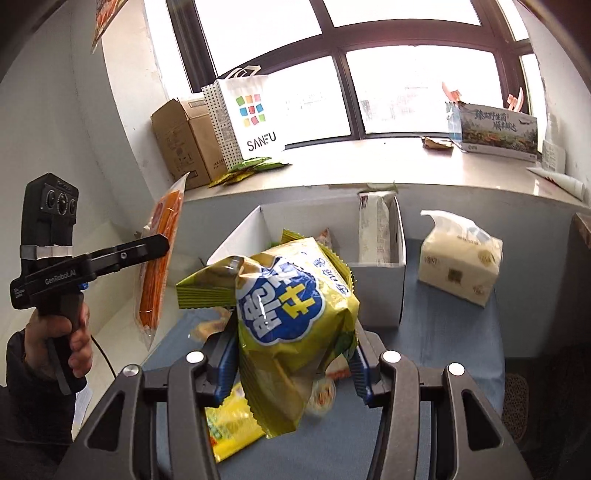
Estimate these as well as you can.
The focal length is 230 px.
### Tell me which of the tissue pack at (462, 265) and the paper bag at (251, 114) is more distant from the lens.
The paper bag.

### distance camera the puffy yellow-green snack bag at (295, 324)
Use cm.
8.3 cm.

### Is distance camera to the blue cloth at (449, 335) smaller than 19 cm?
No.

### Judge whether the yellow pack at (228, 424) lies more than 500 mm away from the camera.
No.

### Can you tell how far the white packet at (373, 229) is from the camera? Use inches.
13.5 in.

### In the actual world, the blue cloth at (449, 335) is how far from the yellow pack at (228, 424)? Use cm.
31.9 cm.

